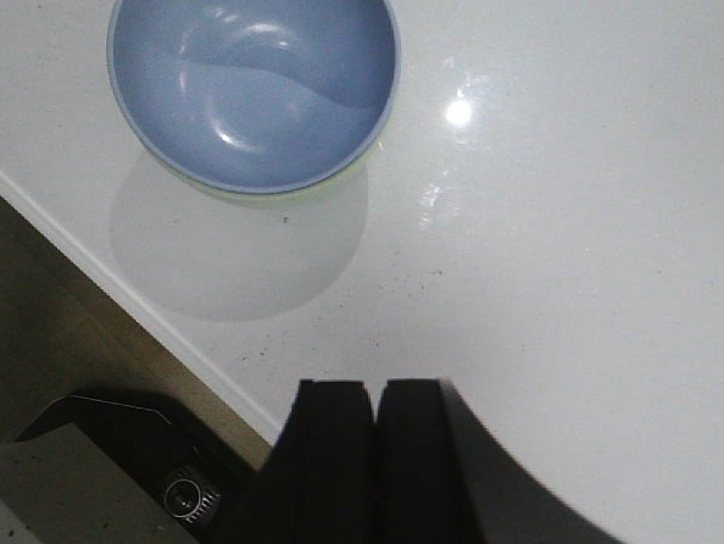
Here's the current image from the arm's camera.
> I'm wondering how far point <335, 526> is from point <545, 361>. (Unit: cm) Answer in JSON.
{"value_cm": 26.3}
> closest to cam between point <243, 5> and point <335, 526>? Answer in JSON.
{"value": "point <335, 526>"}
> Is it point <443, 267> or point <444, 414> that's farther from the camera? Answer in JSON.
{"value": "point <443, 267>"}
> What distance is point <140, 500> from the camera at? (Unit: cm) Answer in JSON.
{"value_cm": 78.8}
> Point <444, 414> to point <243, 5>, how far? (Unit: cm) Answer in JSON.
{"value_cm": 29.3}
